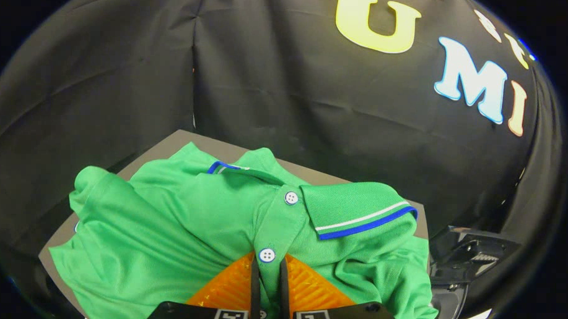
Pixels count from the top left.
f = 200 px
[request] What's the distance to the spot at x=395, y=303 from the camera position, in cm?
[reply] 9.0 cm
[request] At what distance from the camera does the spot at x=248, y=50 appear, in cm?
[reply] 60.1 cm
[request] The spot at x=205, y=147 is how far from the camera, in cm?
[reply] 25.5 cm
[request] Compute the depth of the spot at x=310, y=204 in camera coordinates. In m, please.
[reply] 0.154 m
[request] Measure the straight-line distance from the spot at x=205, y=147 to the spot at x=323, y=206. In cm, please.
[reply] 18.0 cm
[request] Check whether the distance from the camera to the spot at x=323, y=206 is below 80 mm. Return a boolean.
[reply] false
